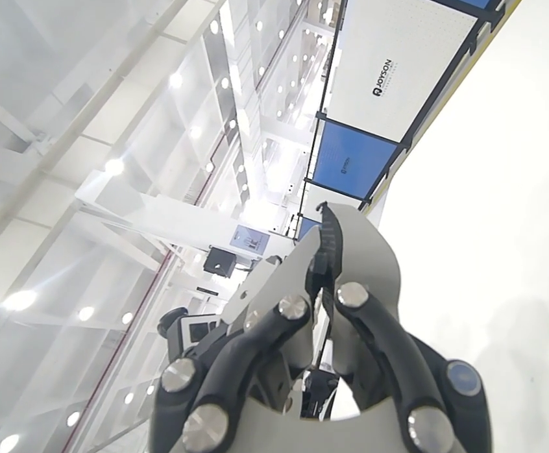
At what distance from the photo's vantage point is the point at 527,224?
18.9cm

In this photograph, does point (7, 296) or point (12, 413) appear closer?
point (7, 296)

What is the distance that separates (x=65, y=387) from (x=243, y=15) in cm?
873.8

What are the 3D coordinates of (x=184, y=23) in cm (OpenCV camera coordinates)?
(-166.9, -403.4, 626.1)

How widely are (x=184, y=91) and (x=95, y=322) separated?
5.262 metres

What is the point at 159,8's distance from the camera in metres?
6.440

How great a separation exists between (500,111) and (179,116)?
24.343ft

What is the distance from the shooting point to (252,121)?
8024 millimetres

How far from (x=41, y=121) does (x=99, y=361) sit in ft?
16.187

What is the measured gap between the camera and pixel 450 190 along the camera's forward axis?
0.344m

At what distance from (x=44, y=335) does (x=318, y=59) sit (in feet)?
28.215

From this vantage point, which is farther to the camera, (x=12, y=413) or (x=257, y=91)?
(x=257, y=91)

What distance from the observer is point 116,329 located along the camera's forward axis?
7.244 m

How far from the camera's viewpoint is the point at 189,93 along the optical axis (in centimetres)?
702.7

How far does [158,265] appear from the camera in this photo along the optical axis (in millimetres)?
7677

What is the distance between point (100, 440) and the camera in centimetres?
735.8

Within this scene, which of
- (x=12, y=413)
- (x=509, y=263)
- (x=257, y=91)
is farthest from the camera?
(x=257, y=91)

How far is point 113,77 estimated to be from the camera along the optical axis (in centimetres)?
587.7

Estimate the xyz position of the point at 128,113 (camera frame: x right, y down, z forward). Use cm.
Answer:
(-251.2, -203.0, 583.6)

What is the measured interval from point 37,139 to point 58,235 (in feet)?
5.368

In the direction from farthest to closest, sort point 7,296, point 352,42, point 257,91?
1. point 257,91
2. point 7,296
3. point 352,42

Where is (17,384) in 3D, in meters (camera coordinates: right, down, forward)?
(-4.074, 2.586, 5.505)

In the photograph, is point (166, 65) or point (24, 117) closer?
point (24, 117)
